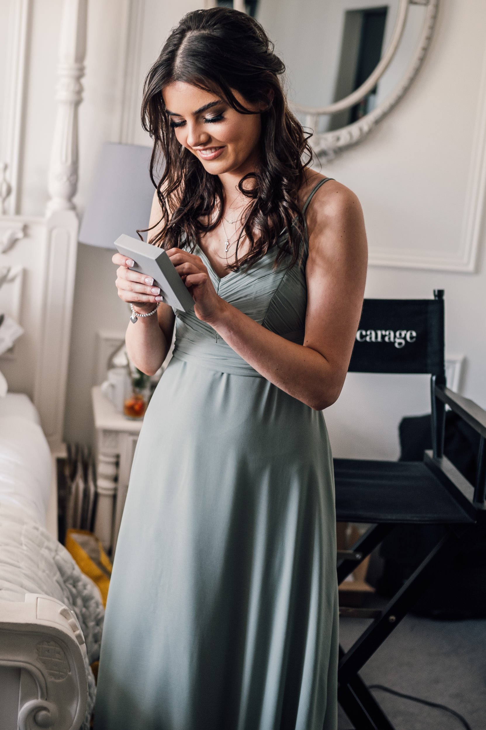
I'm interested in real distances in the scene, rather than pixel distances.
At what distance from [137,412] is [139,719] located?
3.71 feet

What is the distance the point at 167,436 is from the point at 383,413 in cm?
174

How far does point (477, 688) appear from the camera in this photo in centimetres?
201

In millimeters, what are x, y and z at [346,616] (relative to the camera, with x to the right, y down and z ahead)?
(249, 604, 1628)

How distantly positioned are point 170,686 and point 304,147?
0.91 m

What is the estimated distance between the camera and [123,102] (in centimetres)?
232

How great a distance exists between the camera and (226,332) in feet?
3.15

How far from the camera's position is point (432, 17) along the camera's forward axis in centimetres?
242

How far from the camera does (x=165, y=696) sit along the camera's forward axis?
3.64 feet

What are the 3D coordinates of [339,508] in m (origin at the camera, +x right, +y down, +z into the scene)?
(0.22, 0.33, 1.57)

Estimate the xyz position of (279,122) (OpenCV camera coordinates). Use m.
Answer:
(0.06, -0.38, 1.05)

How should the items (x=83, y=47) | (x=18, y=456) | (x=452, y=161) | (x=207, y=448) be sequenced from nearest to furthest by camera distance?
(x=207, y=448), (x=18, y=456), (x=83, y=47), (x=452, y=161)

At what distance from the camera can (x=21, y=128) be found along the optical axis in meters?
2.28

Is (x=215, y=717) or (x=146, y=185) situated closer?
(x=215, y=717)

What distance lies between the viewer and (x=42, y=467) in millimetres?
1874

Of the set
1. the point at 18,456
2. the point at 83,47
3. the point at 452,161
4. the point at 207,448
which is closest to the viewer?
the point at 207,448

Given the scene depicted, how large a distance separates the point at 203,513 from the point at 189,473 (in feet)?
0.22

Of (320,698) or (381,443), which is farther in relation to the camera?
(381,443)

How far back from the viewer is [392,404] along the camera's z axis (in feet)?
8.87

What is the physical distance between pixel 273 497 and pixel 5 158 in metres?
1.74

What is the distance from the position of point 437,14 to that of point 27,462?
209 centimetres

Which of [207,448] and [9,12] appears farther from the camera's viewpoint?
[9,12]

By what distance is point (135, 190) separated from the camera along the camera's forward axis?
2.08 meters
